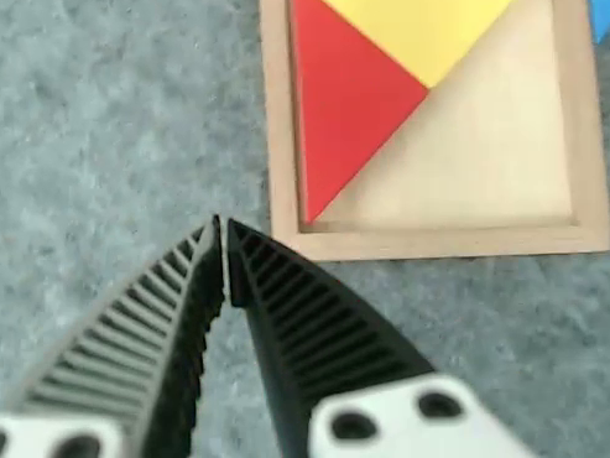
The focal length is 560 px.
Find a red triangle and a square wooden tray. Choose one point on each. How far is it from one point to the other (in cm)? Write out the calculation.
Red triangle: pixel (350, 100), depth ≈ 20.0 cm
Square wooden tray: pixel (584, 113), depth ≈ 19.3 cm
Gap across the image ≈ 8.0 cm
Depth gap = 20.0 - 19.3 = 0.7 cm
Distance = √(gap across the image² + depth gap²) = √(8.0² + 0.7²) = 8.0 cm
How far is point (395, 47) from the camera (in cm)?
20.1
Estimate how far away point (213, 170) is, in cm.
20.9
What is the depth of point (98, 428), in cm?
7.0
